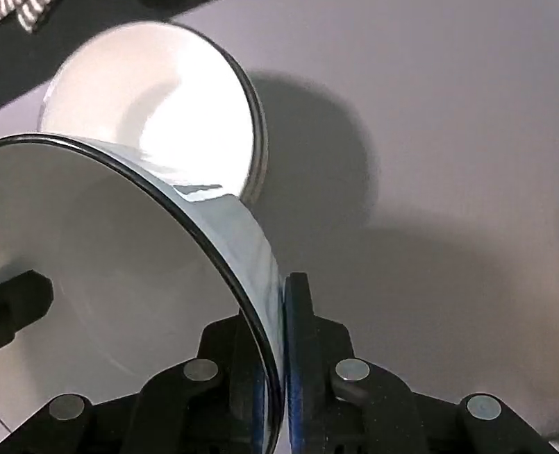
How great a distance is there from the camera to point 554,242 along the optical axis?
220mm

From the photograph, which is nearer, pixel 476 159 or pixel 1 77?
pixel 476 159

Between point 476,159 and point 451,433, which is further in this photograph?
point 476,159

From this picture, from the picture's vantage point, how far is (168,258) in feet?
0.478

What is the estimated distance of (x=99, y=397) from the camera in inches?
5.64

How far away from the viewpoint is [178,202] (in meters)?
0.087

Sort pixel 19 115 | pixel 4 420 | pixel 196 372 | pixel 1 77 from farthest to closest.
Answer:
pixel 1 77, pixel 19 115, pixel 4 420, pixel 196 372

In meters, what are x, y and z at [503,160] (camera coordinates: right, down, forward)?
(0.130, -0.036, 0.221)

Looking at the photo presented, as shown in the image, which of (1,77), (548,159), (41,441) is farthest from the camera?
(1,77)

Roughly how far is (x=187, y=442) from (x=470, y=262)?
0.207 metres

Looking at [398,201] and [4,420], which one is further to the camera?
[398,201]

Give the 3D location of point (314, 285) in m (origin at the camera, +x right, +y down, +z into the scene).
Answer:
(0.020, 0.035, 0.251)

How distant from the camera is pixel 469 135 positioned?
8.79 inches

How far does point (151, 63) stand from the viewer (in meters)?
0.202

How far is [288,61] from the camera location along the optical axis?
23.7 cm

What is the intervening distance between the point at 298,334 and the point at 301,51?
188mm

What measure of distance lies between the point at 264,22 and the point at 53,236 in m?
0.176

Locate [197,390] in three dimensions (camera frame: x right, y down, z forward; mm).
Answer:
(-16, 32, 79)

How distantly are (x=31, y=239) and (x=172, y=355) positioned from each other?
0.220 ft

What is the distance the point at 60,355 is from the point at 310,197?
15.8cm

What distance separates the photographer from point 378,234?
0.789ft

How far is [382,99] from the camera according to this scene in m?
0.230

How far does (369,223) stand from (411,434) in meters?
0.181
